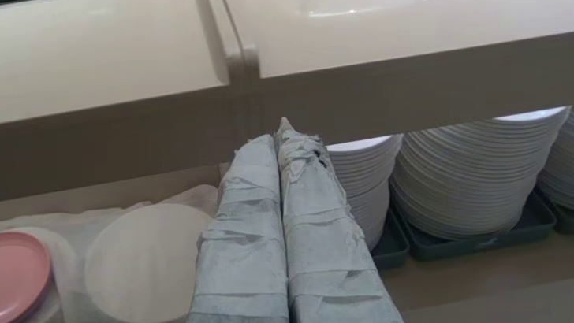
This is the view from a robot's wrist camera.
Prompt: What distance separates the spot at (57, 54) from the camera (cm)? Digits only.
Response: 51.1

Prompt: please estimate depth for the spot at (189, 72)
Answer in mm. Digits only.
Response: 478

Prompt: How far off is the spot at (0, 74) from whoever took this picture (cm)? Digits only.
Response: 48.4

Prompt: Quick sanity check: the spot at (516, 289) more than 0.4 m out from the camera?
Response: Yes.

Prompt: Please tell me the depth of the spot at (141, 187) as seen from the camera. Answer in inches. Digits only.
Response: 36.6

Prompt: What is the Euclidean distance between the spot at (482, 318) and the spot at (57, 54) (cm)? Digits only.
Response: 82.9

